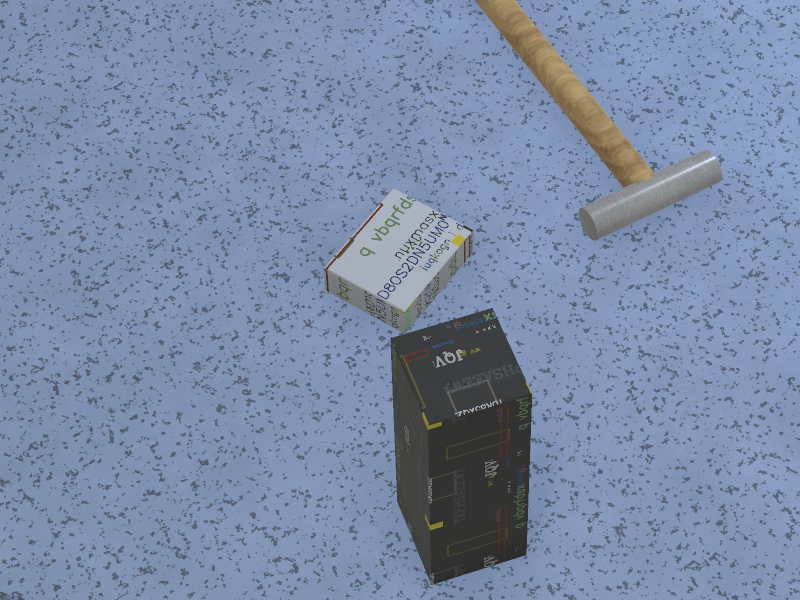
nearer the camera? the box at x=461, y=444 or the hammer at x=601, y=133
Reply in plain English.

I'd say the box.

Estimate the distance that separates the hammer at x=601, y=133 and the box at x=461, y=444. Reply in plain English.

Roughly 0.41 m.

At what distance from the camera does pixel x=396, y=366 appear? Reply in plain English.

It's about 1.66 m away.

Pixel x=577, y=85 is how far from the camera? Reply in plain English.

Somewhere near 2.00 m.

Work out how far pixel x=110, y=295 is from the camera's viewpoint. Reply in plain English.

Pixel x=110, y=295 sits about 1.93 m away.

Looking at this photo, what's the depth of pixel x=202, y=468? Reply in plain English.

Looks like 1.83 m.

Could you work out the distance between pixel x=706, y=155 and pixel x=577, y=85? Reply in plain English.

0.12 m or so.

